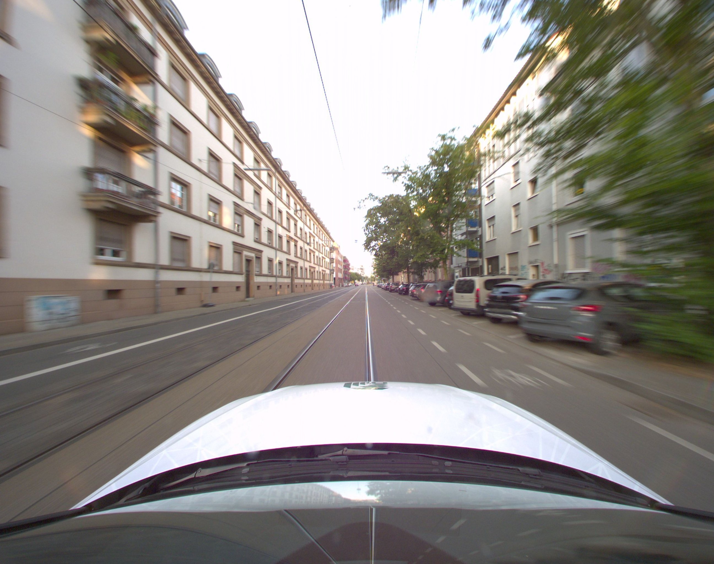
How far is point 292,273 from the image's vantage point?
129ft

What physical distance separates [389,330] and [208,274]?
14815 mm

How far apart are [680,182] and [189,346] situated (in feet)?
30.9

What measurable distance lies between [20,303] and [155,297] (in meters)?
5.20

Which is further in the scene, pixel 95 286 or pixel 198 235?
pixel 198 235

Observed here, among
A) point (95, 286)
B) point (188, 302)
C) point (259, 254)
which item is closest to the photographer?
point (95, 286)

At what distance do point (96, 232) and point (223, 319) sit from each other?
5.82m

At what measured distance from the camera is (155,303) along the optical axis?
13293 millimetres

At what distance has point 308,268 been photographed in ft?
161

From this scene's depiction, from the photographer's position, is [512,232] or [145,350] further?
[512,232]

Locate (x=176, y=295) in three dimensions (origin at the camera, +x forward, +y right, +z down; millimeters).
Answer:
(14799, -10301, 808)

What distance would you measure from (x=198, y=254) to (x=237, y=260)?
554 cm

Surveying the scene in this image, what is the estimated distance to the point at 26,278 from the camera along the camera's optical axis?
8.28 meters

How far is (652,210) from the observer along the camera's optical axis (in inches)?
195

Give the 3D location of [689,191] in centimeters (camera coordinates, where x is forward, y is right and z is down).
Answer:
(405, 496, -133)

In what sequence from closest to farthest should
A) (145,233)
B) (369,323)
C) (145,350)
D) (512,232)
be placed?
(145,350)
(369,323)
(145,233)
(512,232)

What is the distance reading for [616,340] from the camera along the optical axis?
557cm

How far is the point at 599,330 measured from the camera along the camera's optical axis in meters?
5.42

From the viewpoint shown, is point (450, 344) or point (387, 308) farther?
point (387, 308)

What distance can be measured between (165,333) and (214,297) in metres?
10.9

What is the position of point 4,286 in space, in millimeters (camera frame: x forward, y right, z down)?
(7773, -10407, 166)

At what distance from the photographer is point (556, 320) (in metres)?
5.83

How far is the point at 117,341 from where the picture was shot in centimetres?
720
